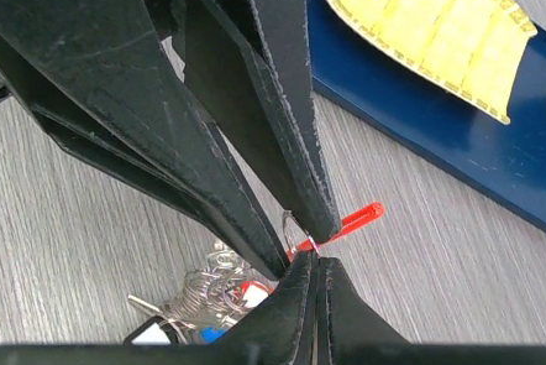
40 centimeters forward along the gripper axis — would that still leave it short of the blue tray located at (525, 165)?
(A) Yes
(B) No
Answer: B
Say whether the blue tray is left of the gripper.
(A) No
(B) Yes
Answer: A
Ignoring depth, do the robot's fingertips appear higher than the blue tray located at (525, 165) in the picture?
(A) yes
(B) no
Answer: B
